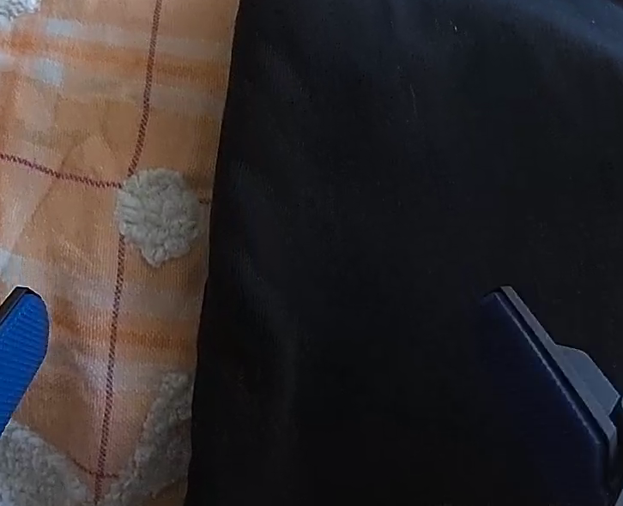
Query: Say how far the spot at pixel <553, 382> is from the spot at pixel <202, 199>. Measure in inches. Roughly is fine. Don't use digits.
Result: Four inches.
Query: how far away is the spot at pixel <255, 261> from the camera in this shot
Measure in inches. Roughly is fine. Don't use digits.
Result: Five inches.
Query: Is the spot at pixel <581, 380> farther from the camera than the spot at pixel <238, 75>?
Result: No.
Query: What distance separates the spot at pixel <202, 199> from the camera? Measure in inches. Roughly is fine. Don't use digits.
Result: Five inches.
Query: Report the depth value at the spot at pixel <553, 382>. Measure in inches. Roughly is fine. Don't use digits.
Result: Three inches.
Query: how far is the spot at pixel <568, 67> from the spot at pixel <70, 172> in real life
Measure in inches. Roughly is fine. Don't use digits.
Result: Six inches.
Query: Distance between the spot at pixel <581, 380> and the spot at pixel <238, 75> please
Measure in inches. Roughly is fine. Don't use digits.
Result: Four inches.
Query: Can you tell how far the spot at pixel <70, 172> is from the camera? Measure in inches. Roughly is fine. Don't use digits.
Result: Five inches.
